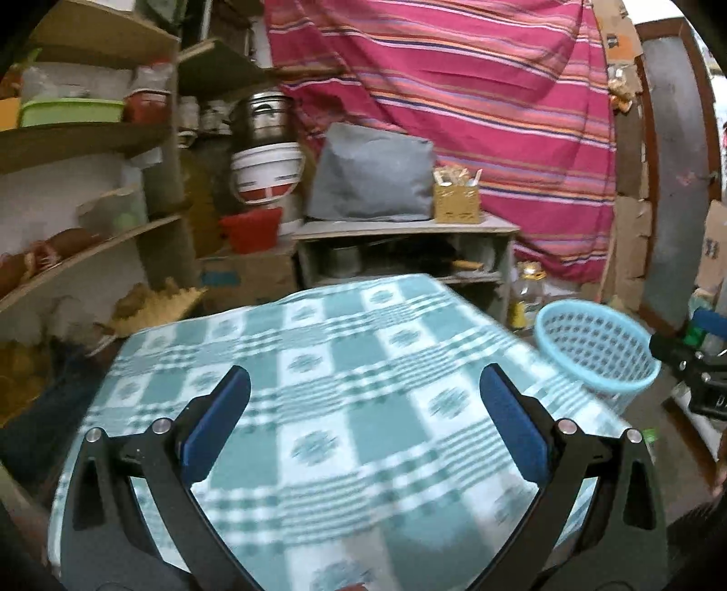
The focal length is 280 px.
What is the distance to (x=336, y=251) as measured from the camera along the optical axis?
1.004m

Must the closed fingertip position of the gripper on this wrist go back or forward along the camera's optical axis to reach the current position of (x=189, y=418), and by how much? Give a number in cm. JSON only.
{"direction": "back", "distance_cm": 6.3}

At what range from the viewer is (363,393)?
327 mm

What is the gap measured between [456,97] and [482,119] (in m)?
0.151

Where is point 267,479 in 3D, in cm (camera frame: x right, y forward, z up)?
(-9.3, 21.6, -18.5)

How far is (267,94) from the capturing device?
0.836 metres

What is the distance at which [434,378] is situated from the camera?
33.8cm

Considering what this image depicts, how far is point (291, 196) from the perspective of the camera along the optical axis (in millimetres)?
1041

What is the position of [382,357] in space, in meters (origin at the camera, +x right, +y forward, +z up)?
(0.028, 0.391, -0.095)

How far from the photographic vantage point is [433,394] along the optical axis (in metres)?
0.312

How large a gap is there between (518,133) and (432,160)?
583 millimetres

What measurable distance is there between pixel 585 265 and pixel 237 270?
177.1 centimetres

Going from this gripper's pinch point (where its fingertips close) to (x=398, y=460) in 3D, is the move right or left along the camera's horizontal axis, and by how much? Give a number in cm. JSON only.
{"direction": "right", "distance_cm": 3.4}

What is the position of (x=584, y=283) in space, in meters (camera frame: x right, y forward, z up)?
(1.382, 1.359, 0.040)

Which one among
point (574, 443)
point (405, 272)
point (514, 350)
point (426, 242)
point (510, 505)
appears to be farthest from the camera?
point (426, 242)

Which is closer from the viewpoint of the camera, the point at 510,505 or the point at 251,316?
the point at 510,505

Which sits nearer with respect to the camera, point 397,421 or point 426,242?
point 397,421

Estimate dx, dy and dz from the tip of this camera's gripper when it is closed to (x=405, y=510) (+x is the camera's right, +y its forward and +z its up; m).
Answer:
(0.037, 0.051, -0.153)

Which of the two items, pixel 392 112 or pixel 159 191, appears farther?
pixel 392 112

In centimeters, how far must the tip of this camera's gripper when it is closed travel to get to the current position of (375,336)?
31.3

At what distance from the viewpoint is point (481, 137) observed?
1029 millimetres

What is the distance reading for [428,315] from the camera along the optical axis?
19.00 inches

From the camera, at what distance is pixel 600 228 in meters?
1.168

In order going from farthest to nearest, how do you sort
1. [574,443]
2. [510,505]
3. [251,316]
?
[251,316] → [510,505] → [574,443]

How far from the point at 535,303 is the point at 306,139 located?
1286 mm

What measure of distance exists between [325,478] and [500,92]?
1467 millimetres

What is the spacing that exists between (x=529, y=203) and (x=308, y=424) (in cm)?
132.4
